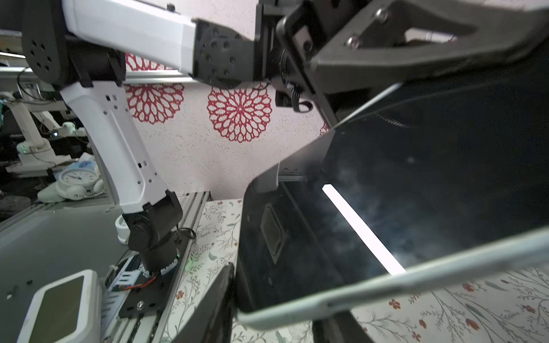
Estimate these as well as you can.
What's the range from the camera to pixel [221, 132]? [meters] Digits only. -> 0.654
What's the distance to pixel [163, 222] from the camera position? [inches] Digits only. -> 13.4
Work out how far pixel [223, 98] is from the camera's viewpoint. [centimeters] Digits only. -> 61.7
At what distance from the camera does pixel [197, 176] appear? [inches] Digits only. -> 27.4
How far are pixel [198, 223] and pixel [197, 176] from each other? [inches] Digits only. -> 7.9
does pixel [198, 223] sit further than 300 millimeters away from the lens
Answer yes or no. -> Yes
